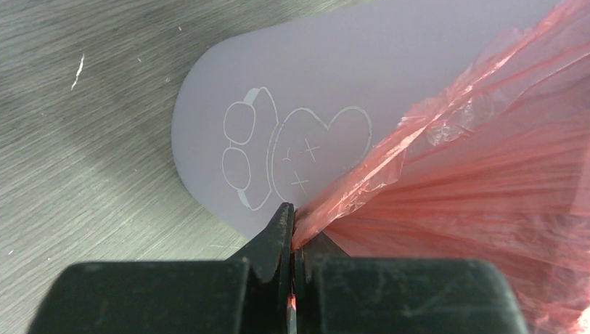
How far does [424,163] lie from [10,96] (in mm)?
239

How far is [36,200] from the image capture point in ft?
0.69

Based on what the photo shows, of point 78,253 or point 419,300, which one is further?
point 78,253

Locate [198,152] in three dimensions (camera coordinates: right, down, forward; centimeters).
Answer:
(-7.6, -1.1, 24.8)

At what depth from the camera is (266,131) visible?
0.19 meters

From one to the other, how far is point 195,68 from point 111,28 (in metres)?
0.06

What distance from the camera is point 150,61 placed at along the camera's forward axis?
0.24 m

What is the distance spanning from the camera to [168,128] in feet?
0.87

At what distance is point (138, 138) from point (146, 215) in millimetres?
67

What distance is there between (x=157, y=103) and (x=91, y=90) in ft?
0.15

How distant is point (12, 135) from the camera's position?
0.641ft

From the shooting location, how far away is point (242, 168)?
0.21m

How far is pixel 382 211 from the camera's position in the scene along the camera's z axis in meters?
0.14

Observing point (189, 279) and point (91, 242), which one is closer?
point (189, 279)

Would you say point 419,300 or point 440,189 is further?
point 440,189

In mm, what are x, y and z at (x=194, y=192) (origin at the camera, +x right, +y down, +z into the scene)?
(-88, 22, 273)

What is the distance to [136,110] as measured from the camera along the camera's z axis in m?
0.24

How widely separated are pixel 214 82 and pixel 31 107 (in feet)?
0.38

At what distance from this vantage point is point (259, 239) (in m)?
0.10

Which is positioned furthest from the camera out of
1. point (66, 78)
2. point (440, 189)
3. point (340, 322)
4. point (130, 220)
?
point (130, 220)

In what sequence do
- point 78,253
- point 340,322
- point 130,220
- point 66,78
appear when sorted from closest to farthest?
point 340,322 → point 66,78 → point 78,253 → point 130,220

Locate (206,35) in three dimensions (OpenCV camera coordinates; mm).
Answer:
(-77, -114, 272)
